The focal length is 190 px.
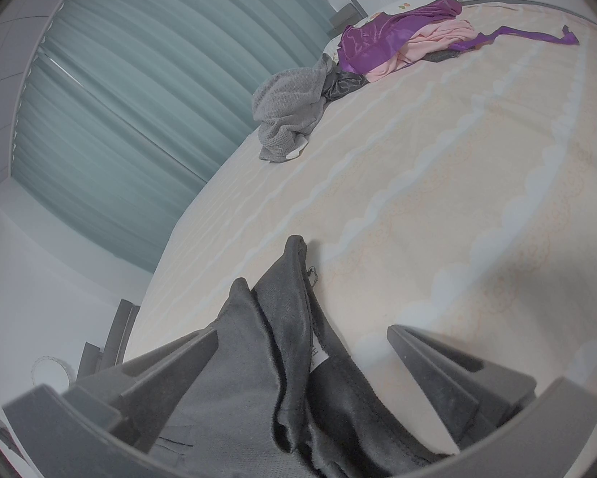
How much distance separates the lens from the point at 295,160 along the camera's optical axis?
0.285 meters

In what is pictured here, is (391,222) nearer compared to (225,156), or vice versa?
(391,222)

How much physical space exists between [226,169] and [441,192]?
3.032ft

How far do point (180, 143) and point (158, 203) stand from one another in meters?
0.626

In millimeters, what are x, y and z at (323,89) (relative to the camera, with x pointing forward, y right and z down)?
(333, 53, -318)

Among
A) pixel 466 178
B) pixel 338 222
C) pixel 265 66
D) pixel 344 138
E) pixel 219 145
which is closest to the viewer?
pixel 466 178

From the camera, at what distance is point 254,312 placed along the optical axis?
5.23 inches

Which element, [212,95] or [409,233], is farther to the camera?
[212,95]

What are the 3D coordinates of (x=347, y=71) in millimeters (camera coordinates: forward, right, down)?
(292, 99, -337)

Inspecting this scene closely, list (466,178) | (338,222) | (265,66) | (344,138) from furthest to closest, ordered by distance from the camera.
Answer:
(265,66)
(344,138)
(338,222)
(466,178)

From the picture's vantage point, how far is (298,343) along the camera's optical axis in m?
0.102

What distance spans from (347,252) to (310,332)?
0.060 m

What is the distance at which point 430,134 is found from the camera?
12.7 centimetres

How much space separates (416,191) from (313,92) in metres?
0.337

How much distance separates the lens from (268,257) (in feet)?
0.633

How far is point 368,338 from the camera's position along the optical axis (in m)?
0.091

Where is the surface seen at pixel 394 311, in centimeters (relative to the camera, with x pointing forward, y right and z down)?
(9.0, 5.1, 3.9)

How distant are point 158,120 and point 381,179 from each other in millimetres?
1686

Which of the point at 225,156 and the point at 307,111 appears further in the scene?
the point at 225,156

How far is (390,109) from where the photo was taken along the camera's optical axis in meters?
0.184

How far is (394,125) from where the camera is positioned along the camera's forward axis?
16.5 centimetres

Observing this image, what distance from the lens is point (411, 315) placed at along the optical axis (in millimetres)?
83

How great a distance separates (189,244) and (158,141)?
4.225ft
